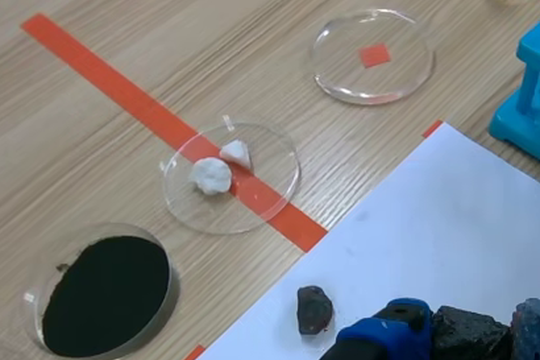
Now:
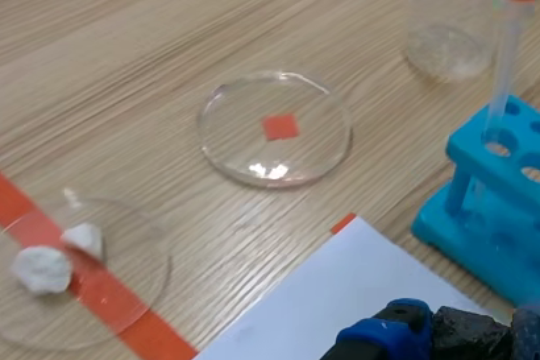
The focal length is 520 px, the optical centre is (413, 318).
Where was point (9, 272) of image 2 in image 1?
[189, 178]
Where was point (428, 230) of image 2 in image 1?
[504, 128]
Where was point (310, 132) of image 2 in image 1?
[399, 57]
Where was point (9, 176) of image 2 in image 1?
[175, 111]
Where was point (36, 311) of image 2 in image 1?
[209, 207]
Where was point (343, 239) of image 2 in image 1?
[432, 142]
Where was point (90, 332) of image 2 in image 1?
[248, 220]
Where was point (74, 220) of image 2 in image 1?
[227, 140]
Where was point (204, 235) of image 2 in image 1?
[323, 145]
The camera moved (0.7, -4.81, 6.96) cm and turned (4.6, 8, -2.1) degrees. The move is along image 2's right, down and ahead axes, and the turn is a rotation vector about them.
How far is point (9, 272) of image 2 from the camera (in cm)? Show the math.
Same point in image 1: (189, 178)
Lens distortion: too large to triangulate
Estimated depth ~ 25.5 cm
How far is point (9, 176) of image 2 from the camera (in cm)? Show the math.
Same point in image 1: (175, 111)
Lens distortion: too large to triangulate
Estimated depth ~ 28.1 cm
